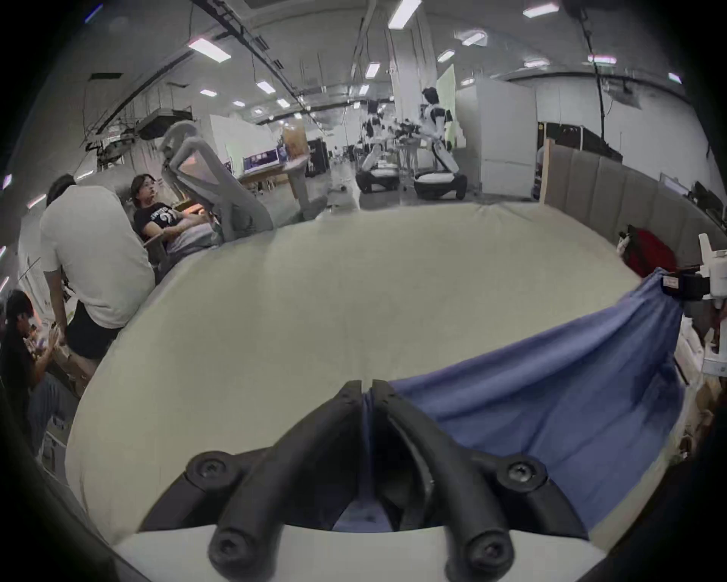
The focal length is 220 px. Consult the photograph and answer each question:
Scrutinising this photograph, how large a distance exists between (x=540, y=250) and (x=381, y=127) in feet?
10.72

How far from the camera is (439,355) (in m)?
0.30

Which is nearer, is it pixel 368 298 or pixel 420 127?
pixel 368 298

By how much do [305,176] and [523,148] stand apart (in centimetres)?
315.6

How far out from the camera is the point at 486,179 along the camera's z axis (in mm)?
2443

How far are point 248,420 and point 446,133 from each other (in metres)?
3.21

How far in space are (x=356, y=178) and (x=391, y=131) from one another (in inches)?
38.19

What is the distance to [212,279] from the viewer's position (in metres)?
0.60

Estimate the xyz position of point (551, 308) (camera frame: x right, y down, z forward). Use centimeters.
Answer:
(37.4, 3.4, 32.4)

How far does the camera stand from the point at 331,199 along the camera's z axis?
3309mm

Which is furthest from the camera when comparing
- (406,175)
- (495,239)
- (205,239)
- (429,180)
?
(406,175)

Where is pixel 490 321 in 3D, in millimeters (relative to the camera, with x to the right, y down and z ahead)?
(220, 51, 331)

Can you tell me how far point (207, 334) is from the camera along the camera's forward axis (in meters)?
0.39

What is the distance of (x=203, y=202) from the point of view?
0.77 m

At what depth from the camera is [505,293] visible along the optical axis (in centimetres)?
38.0

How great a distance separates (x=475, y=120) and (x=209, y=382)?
140.44 inches

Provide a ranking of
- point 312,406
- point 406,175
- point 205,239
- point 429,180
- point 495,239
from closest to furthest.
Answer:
point 312,406 → point 495,239 → point 205,239 → point 429,180 → point 406,175

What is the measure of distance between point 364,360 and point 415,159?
3.79 m

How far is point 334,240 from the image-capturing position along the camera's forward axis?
0.67m

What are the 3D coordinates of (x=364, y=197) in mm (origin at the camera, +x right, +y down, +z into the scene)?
(1, -1427, 3092)

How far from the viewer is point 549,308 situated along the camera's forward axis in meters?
0.32

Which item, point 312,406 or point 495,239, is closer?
point 312,406

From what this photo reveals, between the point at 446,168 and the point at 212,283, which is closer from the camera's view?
the point at 212,283
